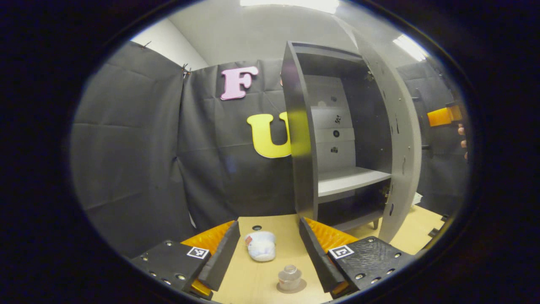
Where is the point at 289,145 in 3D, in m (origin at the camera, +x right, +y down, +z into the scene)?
(0.117, -0.071, 0.818)

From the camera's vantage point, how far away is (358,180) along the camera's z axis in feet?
1.405

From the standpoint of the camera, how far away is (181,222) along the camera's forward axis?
619mm

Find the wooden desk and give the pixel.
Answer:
[253, 283]

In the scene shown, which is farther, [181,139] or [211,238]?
[181,139]

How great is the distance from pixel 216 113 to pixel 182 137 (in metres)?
0.306

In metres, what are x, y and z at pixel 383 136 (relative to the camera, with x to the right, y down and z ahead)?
(0.492, -0.092, 0.429)

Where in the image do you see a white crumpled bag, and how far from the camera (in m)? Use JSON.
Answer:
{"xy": [261, 246], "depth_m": 0.417}

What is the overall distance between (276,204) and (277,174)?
0.240 m

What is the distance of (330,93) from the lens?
660 millimetres

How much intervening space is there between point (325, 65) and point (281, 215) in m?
1.045

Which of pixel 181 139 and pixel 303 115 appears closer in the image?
pixel 303 115

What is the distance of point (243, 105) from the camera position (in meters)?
0.836

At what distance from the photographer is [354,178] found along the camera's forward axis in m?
0.461

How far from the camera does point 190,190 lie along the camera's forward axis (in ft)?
2.497

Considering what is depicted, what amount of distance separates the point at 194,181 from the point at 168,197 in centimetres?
23.3

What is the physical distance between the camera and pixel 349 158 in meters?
0.670

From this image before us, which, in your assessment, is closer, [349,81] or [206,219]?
[349,81]

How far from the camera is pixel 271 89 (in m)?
0.854
